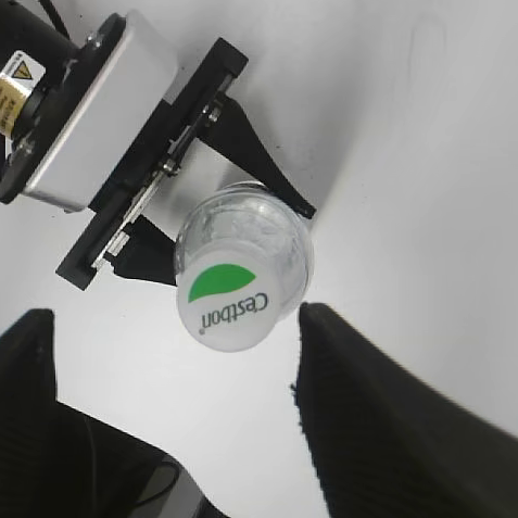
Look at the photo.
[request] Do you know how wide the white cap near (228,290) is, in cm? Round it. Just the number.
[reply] 3
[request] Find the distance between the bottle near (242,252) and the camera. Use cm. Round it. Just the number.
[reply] 15
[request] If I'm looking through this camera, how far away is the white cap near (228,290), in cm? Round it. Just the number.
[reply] 15
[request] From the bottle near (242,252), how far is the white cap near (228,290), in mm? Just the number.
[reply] 12
